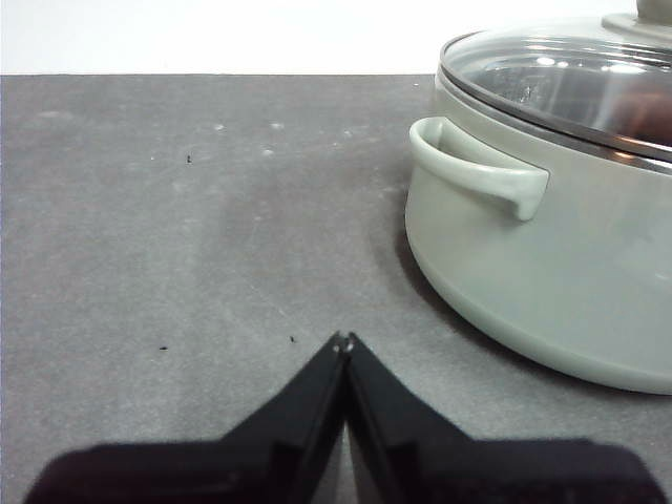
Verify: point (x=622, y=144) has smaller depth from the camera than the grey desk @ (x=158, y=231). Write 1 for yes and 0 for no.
1

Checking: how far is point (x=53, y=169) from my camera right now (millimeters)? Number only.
422

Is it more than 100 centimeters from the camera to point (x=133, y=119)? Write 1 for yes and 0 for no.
0

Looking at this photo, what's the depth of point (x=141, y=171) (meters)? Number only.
0.430

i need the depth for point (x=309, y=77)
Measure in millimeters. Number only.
690

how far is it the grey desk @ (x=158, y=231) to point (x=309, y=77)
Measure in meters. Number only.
0.419

